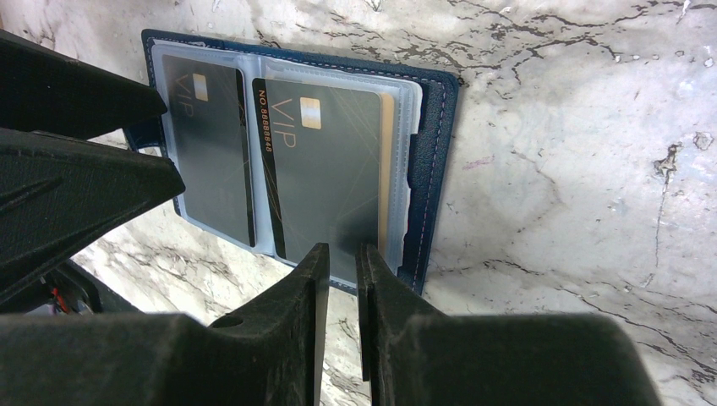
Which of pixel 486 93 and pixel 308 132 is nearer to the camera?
pixel 486 93

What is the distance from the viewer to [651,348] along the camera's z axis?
0.386 ft

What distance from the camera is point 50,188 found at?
0.112 metres

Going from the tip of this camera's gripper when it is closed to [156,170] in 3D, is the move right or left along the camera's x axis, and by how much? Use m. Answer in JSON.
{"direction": "left", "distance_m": 0.064}

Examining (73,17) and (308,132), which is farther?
(73,17)

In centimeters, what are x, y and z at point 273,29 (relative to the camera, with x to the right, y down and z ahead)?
(-3.4, -6.9, 14.2)

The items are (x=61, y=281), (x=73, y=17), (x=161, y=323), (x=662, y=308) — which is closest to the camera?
(x=161, y=323)

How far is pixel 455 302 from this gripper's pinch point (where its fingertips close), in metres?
0.050

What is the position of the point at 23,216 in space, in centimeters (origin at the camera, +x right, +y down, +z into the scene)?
(-10.4, 0.3, 11.2)

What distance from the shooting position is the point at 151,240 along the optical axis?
263 millimetres

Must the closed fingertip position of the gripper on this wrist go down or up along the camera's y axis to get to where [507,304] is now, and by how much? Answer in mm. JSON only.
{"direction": "down", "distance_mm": 19}

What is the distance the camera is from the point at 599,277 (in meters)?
0.117

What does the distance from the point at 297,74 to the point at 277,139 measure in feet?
0.094

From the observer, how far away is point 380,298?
3.51 inches

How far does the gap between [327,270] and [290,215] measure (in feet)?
0.132

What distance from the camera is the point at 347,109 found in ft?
0.424

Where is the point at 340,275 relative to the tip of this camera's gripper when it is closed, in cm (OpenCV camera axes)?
(-0.3, 1.3, 1.8)

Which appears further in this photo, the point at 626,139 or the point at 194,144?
the point at 194,144

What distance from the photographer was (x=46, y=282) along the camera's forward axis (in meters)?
0.391

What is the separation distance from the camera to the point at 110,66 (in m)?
0.205

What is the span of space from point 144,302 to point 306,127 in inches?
10.51

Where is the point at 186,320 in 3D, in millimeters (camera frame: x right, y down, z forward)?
(-16, 11, 34)

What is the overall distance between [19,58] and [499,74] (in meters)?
0.179

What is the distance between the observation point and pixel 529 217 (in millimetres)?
121

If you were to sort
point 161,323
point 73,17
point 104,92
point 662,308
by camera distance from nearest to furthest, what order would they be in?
1. point 161,323
2. point 662,308
3. point 104,92
4. point 73,17

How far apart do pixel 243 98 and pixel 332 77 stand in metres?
0.045

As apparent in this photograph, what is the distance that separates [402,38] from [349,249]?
8.4 cm
